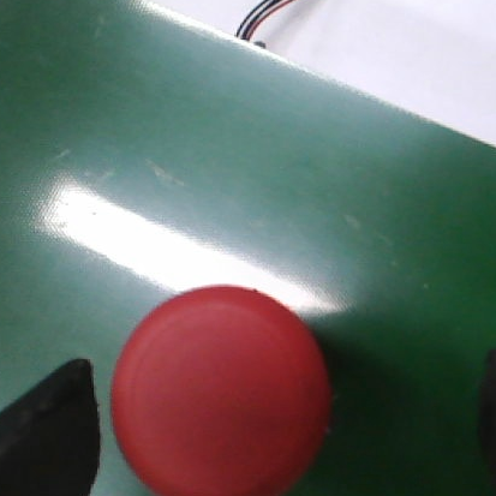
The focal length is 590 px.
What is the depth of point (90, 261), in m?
0.18
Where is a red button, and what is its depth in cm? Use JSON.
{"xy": [221, 396], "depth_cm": 10.6}
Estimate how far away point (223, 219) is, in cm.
18.1
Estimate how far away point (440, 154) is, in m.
0.18
